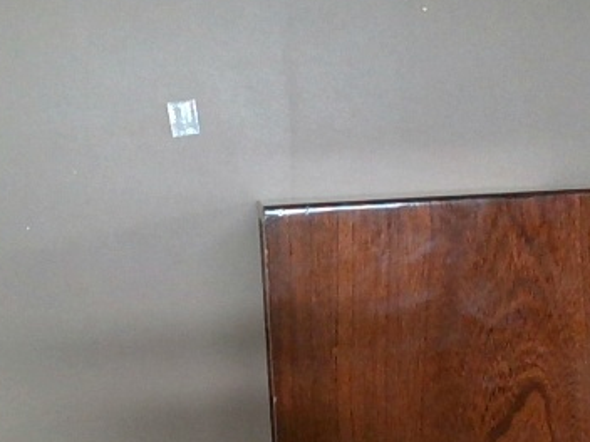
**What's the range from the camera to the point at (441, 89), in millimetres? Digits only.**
587

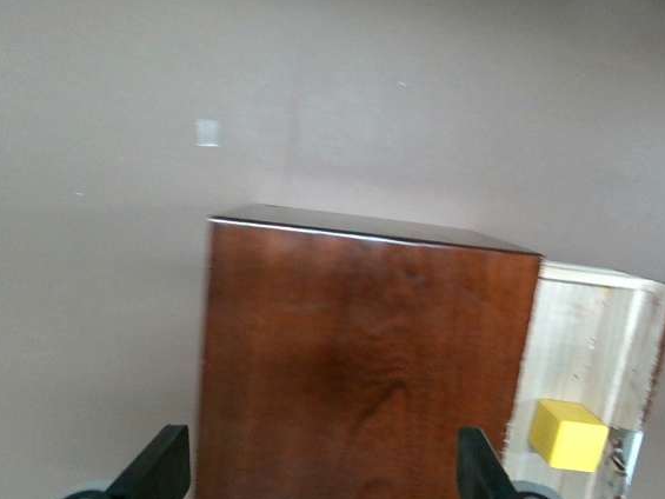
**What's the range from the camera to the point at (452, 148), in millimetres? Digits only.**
539

